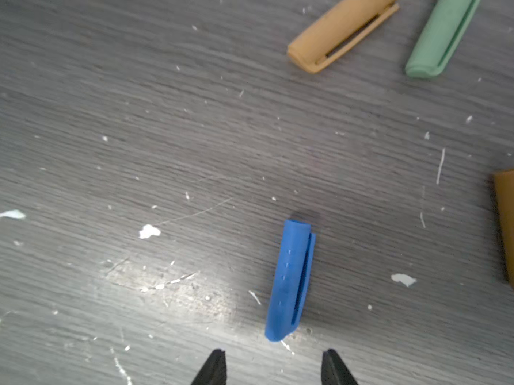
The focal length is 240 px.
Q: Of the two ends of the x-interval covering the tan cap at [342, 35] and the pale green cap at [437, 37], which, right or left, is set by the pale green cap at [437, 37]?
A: Right.
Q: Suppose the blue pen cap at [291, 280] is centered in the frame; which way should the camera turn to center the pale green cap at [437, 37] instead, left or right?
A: Right.
